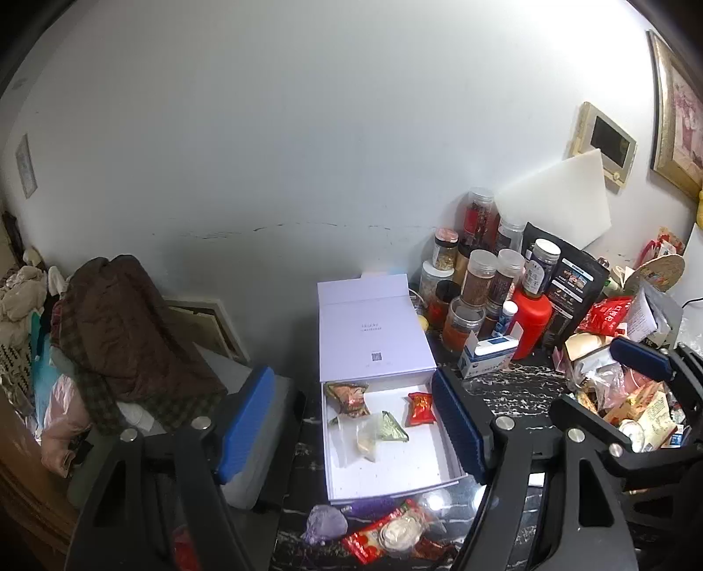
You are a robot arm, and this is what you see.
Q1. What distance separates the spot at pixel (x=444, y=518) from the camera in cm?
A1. 31.6

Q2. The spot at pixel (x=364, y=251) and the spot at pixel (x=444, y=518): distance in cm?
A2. 62.5

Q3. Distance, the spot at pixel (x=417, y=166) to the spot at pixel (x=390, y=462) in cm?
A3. 59.1

